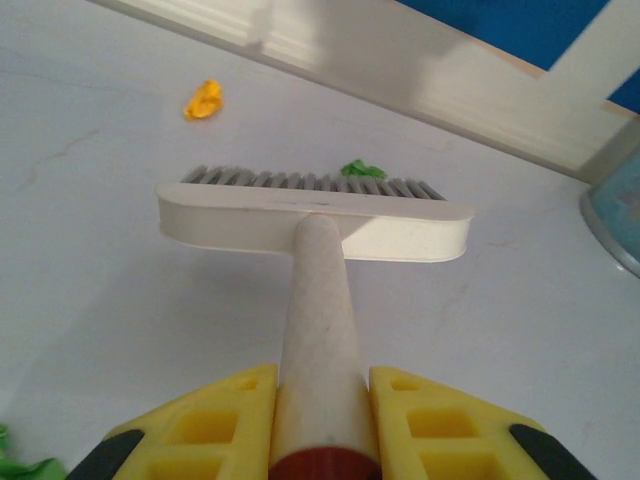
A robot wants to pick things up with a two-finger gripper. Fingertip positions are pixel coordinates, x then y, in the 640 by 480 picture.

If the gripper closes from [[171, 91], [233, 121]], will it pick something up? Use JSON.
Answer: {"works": true}

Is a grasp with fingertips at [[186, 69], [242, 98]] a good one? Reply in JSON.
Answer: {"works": false, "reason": "misses"}

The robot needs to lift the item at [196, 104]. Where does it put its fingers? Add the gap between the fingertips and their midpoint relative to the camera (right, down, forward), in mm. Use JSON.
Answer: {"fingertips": [[182, 98], [224, 115]], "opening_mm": 47, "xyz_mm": [-126, -143, 422]}

